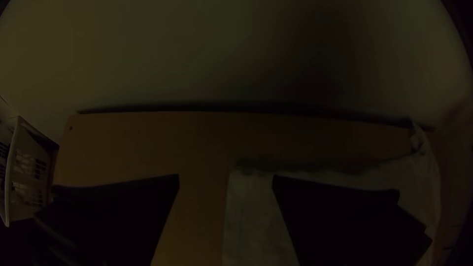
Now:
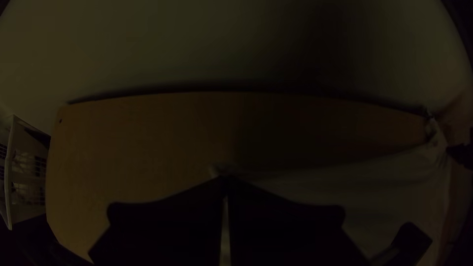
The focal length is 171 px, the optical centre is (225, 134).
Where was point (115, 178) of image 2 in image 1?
[123, 181]
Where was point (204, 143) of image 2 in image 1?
[201, 153]
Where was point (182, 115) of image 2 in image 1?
[183, 130]
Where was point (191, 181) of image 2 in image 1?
[190, 185]
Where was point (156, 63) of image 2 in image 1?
[162, 85]
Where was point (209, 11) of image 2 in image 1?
[208, 45]
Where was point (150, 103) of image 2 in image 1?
[156, 119]
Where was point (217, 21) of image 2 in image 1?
[214, 54]
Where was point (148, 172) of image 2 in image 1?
[153, 177]
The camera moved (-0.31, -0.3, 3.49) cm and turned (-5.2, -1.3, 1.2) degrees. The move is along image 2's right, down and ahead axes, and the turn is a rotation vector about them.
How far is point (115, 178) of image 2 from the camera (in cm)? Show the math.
Same point in image 1: (123, 181)
Lens distortion: too large to triangulate
Depth by eye: about 14.9 cm
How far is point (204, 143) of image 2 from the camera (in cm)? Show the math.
Same point in image 1: (201, 153)
Lens distortion: small
With the camera's turn undone = (201, 153) rotated by (5.2, 1.3, -1.2) degrees = (205, 138)
Disparity in y = 138 - 143 = -5 px, too small to triangulate
Depth by eye: about 16.0 cm
